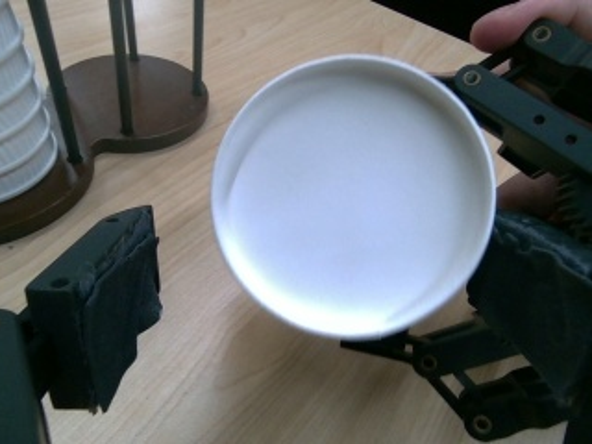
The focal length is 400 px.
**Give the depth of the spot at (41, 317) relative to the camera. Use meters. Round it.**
0.06

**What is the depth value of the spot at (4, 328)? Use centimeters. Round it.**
6

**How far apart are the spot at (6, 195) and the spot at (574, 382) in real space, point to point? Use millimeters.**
229

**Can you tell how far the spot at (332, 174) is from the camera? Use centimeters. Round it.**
9

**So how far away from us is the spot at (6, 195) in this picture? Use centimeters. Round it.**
19

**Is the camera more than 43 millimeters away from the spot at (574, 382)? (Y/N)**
Y.

